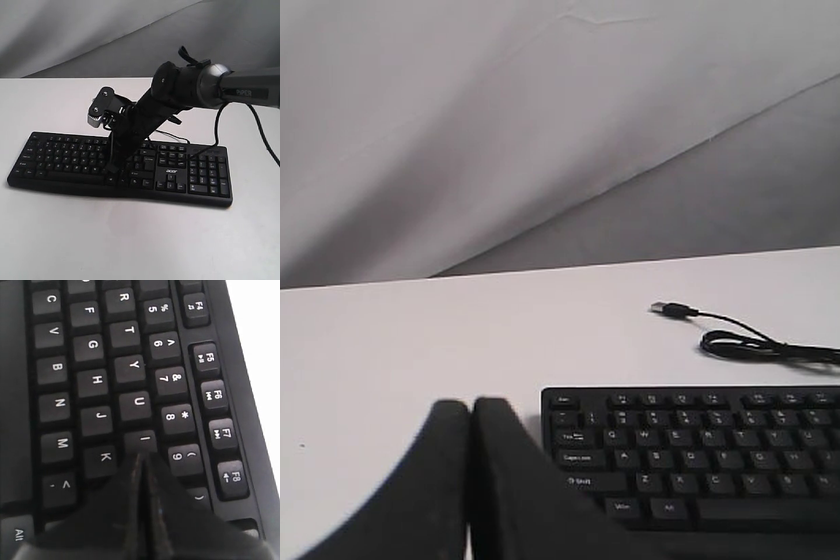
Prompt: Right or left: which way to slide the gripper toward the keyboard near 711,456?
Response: Should be right.

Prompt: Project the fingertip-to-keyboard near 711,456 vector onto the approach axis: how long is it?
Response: That'd be 8.6 inches.

